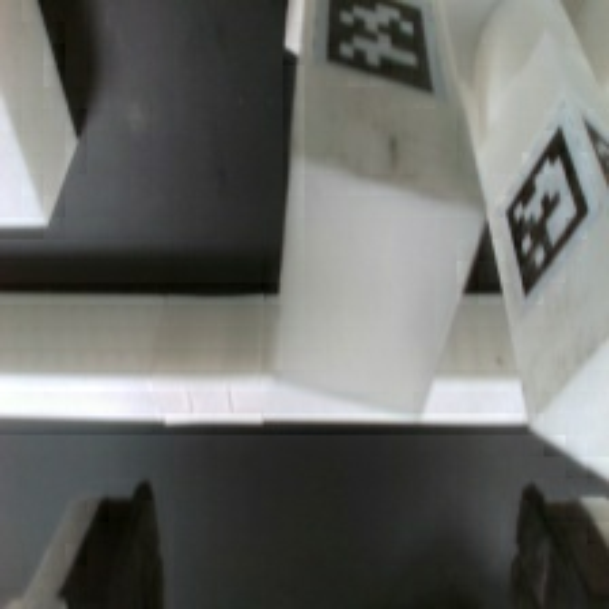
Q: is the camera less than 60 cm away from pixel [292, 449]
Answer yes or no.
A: Yes.
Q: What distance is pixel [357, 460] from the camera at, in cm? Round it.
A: I'd estimate 29 cm.
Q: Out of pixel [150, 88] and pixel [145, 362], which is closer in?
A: It looks like pixel [150, 88] is nearer.
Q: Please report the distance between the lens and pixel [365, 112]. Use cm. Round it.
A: Its depth is about 7 cm.
